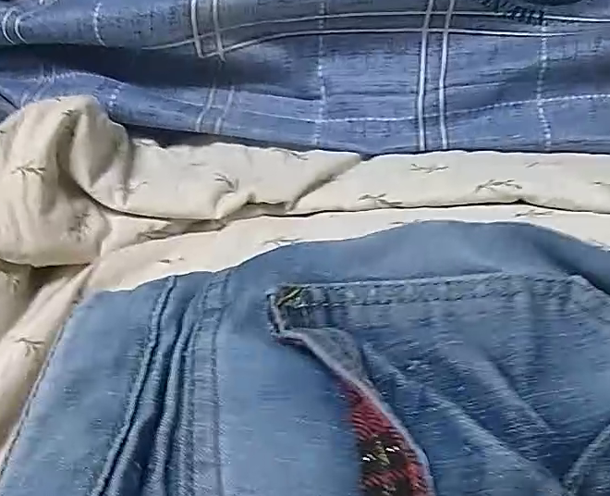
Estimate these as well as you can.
> I'm wondering how far the blue checked duvet at (433, 15) is from the point at (547, 98). Use inches. No need to be exact.
Approximately 4 inches
> Give an estimate of the distance between the point at (553, 461) and the point at (208, 452). Use inches. No need to be exact.
Approximately 3 inches
> So how far away from us is the point at (249, 395) in this picture? Use inches. No need to be exact.
Approximately 6 inches
> Depth of the blue checked duvet at (433, 15) from the viewer? Use inches. No need to be exact.
Approximately 15 inches
> From the camera's point of view, which is nearer: the point at (547, 98) or the point at (247, 350)?
The point at (247, 350)
